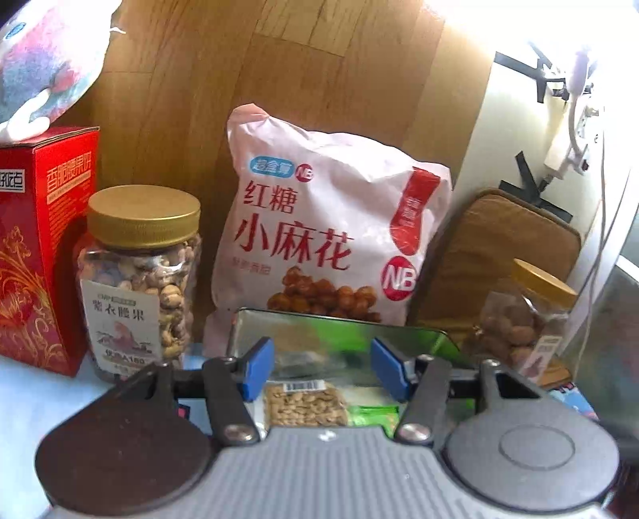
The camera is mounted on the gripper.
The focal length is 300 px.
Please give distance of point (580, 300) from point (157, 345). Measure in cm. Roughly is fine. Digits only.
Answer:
70
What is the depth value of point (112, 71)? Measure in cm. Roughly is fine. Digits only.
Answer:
18
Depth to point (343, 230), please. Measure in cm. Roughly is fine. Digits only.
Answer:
25
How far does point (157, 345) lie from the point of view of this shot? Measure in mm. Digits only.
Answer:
189
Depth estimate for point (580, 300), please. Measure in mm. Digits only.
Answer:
450
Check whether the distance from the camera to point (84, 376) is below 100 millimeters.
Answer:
No
